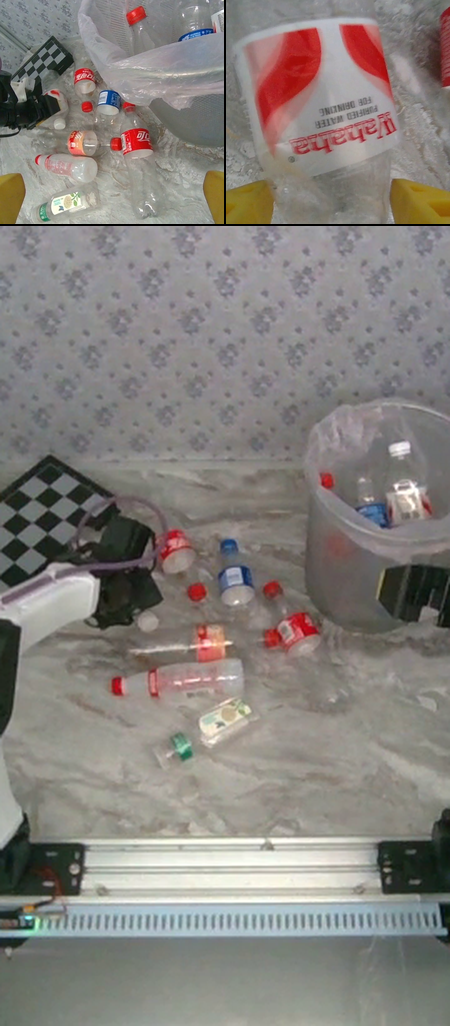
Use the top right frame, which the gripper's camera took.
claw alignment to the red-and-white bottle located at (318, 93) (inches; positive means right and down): (-0.2, -2.0)
